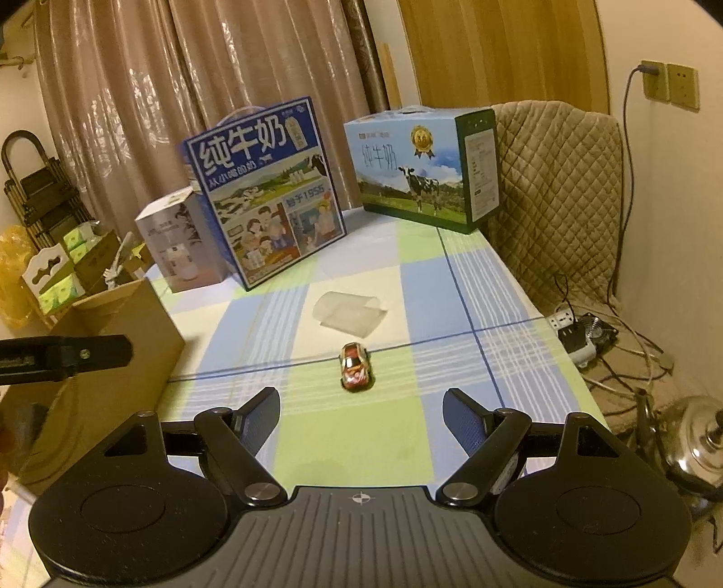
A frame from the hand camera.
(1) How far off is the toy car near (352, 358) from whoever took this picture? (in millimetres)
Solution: 362 millimetres
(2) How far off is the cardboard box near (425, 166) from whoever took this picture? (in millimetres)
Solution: 524 millimetres
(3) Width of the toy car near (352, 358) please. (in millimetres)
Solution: 31 millimetres
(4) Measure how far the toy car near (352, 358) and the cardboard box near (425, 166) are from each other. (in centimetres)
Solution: 35.6 centimetres
